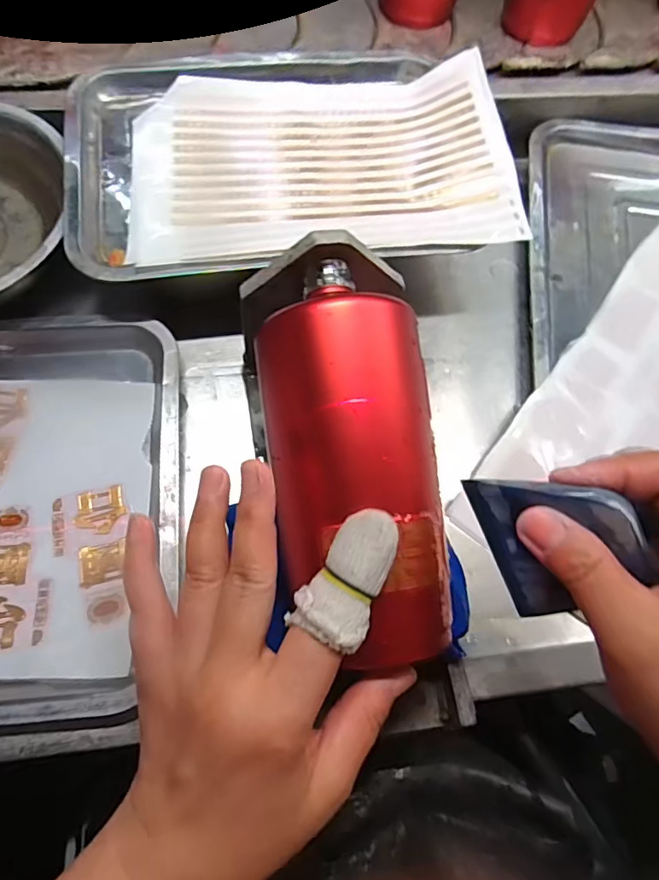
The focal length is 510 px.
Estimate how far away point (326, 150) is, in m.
0.37
